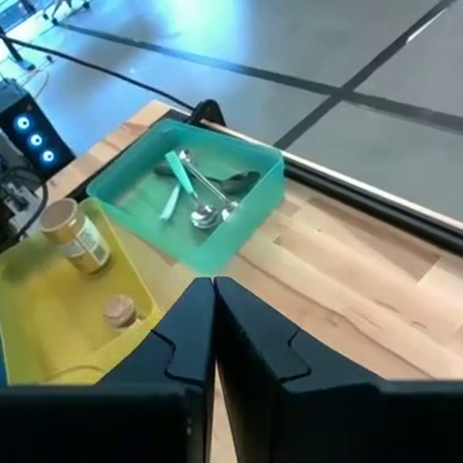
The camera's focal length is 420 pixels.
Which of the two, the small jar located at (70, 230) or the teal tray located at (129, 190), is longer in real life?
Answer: teal tray
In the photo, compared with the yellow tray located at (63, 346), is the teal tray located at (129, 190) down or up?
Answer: up
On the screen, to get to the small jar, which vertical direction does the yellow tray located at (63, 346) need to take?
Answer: up
